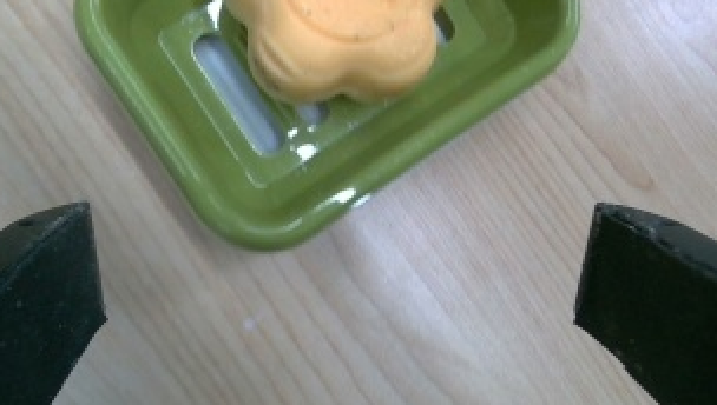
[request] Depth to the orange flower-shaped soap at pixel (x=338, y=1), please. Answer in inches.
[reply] 5.1
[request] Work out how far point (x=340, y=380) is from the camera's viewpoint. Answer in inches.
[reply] 6.8
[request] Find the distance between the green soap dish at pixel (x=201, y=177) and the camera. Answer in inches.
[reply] 4.7
